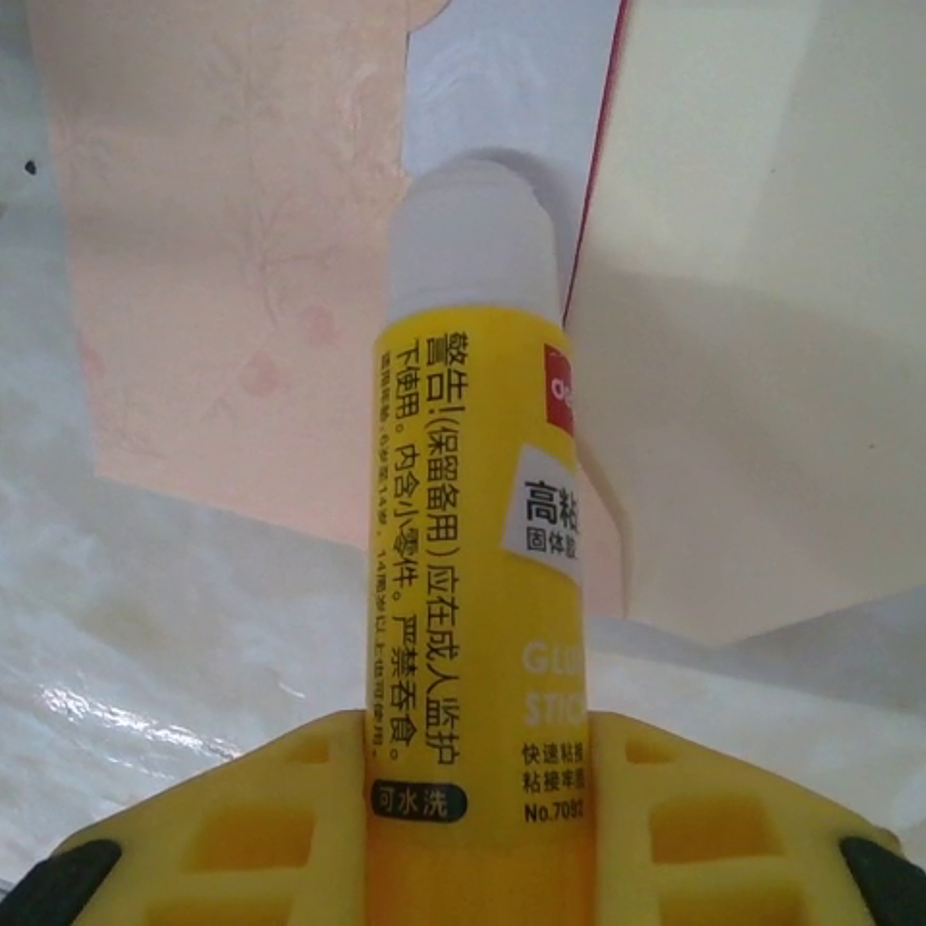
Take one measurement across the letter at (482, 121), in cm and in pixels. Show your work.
Actual span ≈ 2.6 cm
Edge pixels: (406, 108), (592, 142)
Span in pixels = √((592 − 406)² + (142 − 108)²) = 189 px
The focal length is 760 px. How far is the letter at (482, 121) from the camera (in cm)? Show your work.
Depth = focal length × actual span / span in pixels = 760 × 2.6 / 189 = 10.5 cm
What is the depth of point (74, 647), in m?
0.20
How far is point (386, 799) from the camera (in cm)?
7.3
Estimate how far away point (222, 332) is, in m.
0.13
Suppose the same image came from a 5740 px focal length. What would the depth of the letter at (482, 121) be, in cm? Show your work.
Depth = focal length × actual span / span in pixels = 5740 × 2.6 / 189 = 79.0 cm
